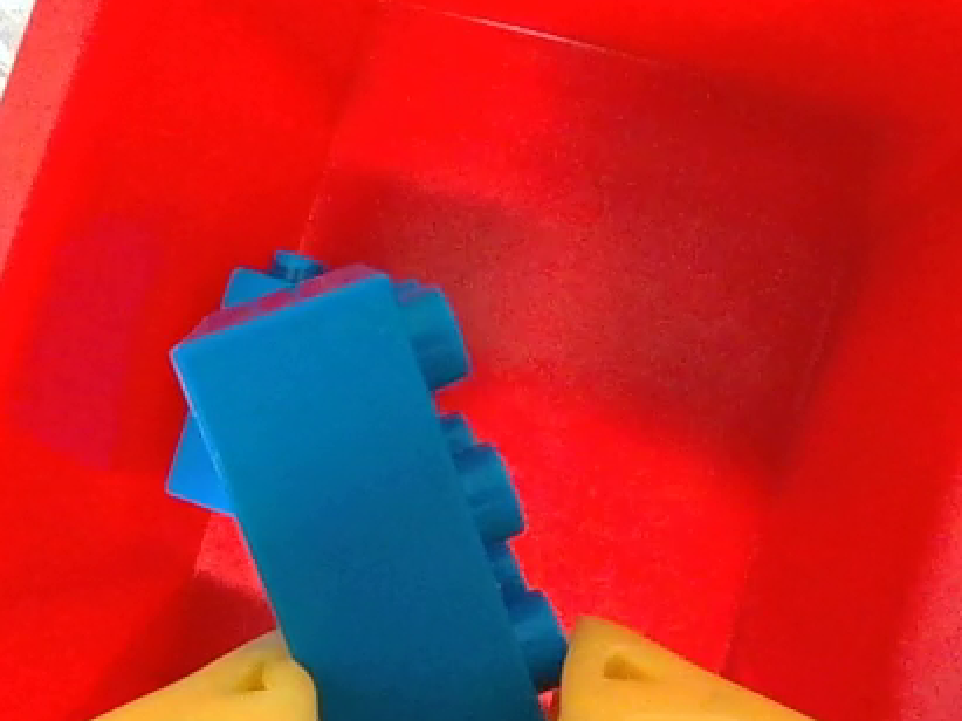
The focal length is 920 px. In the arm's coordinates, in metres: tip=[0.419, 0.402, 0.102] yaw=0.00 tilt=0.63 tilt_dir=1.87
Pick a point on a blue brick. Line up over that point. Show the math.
Blue brick: at (356, 546)
Where the gripper would land: (439, 681)
Gap right in the image ≈ -0.004 m
Gap up in the image ≈ 0.015 m
Image right, in the arm's axes = (cos(yaw), sin(yaw)) = (cos(0.00), sin(0.00)) = (1.000, 0.000)
Image up, in the arm's axes = (-sin(yaw), cos(yaw)) = (0.000, 1.000)
Move = gap right * image right + gap up * image up = -0.004 * (1.000, 0.000) + 0.015 * (0.000, 1.000) = (-0.004, 0.015) m
Goal = tip + move = (0.419, 0.402) + (-0.004, 0.015) = (0.415, 0.417) m
Length of the move = sqrt((-0.004)^2 + 0.015^2) = 0.016 m
Already lined up (within 0.02 m)? 0.016 < 0.02, so yes
